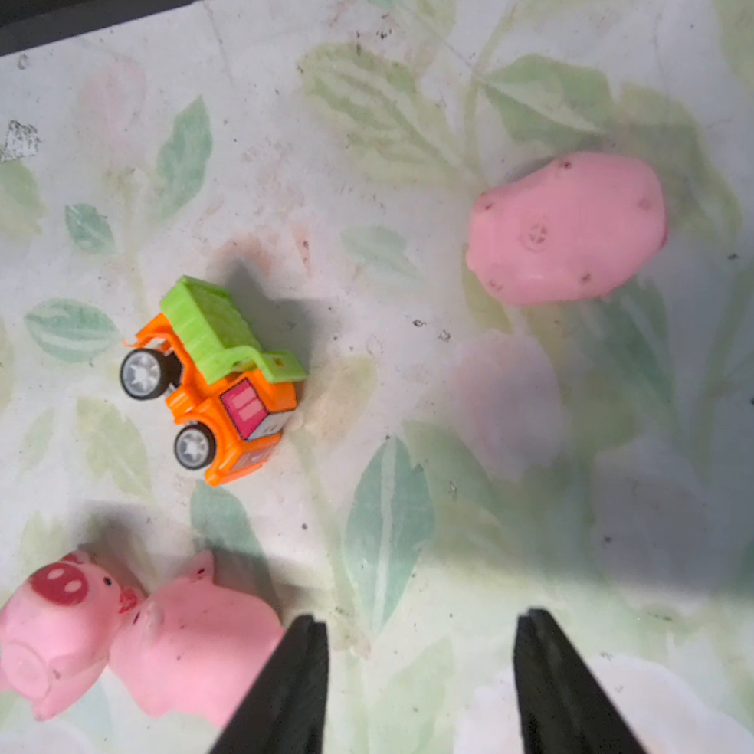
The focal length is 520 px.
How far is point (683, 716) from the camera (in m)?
0.138
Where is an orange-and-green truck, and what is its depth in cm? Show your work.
Location: (198, 358)
Edges: (147, 323), (274, 447)
Apparent size = √((274 - 147)² + (447 - 323)²) = 177 px
Real size ≈ 4.7 cm
Depth = focal length × real size / apparent size = 520 × 4.7 / 177 = 13.8 cm
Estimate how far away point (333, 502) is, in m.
0.157
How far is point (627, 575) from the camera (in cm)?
14.0
